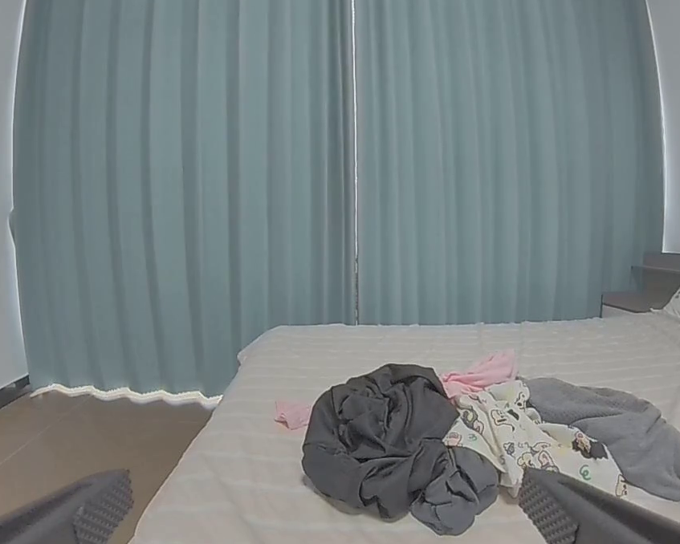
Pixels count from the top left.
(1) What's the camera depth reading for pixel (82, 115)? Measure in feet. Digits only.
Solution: 5.5
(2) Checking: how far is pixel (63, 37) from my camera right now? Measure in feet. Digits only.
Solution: 5.3
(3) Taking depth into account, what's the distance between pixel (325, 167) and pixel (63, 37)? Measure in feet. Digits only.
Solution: 4.8
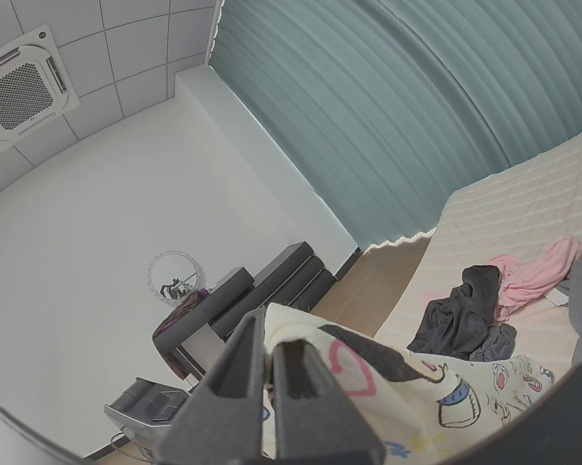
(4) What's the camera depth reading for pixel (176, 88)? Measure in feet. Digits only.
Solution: 7.0
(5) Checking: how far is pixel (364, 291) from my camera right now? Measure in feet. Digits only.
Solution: 6.2
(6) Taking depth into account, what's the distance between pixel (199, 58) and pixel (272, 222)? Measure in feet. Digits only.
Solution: 7.0
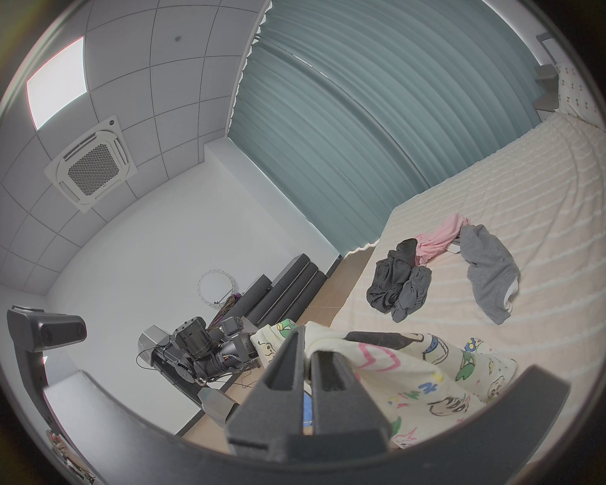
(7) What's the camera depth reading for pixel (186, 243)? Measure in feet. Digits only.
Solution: 6.6
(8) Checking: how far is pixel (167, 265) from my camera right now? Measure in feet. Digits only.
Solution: 5.9
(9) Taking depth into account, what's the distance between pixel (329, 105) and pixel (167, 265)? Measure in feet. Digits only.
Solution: 8.9
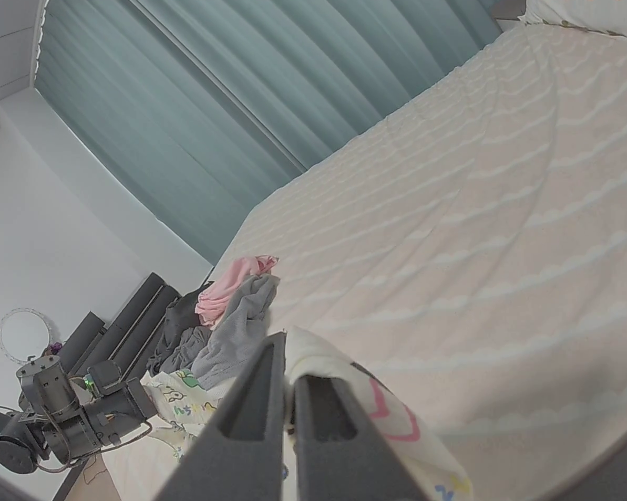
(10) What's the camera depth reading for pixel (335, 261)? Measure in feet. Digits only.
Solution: 2.0
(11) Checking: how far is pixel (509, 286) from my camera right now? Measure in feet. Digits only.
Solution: 0.9
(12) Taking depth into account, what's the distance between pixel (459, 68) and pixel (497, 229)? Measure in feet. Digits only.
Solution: 2.6
